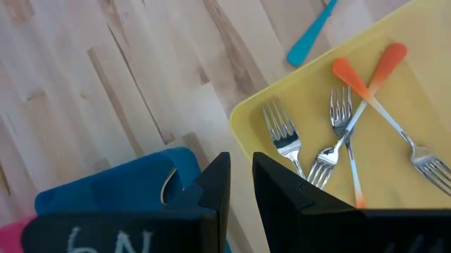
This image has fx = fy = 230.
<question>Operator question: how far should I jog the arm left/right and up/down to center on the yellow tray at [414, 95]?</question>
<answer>right: 0.178 meters, up: 0.004 meters</answer>
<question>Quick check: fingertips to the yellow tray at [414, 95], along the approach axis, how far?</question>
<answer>approx. 0.127 meters</answer>
